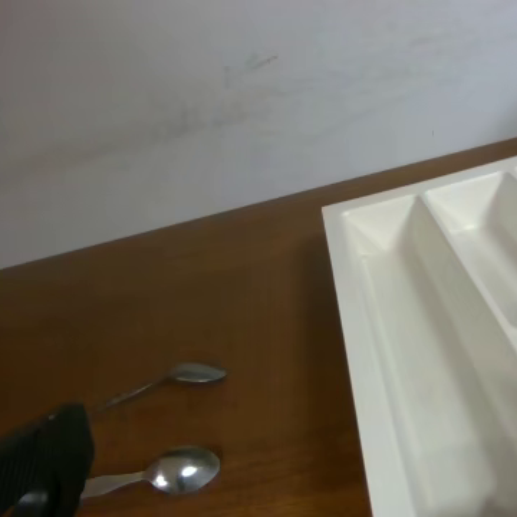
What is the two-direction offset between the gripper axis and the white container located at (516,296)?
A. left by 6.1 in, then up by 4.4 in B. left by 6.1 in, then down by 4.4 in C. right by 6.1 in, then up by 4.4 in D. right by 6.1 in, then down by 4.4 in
D
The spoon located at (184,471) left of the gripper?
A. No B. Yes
B
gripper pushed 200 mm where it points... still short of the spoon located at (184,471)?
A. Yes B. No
B
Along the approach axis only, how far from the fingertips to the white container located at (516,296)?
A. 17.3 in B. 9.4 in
B
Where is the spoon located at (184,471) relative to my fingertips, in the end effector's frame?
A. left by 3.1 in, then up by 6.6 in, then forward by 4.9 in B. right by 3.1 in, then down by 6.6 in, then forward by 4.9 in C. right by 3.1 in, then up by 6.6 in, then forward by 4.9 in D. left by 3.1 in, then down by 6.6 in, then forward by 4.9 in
D
